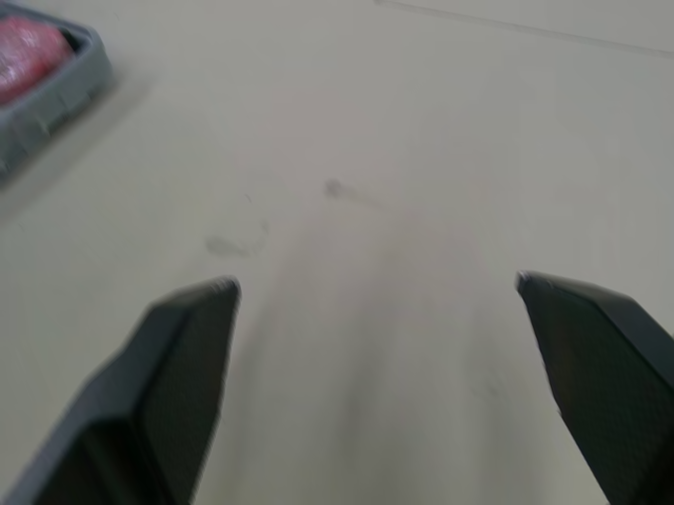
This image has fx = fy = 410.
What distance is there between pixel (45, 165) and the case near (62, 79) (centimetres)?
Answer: 4.5
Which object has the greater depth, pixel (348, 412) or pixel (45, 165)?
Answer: pixel (45, 165)
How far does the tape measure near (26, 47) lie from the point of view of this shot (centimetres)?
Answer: 19.7
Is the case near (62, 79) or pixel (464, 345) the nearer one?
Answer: pixel (464, 345)
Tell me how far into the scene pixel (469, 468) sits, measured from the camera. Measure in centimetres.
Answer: 10.9
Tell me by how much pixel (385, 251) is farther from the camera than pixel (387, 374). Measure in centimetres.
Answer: 2.4
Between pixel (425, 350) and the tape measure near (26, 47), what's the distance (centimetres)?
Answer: 23.1
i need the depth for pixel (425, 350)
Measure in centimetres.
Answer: 13.2
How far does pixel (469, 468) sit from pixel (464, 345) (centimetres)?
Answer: 3.6
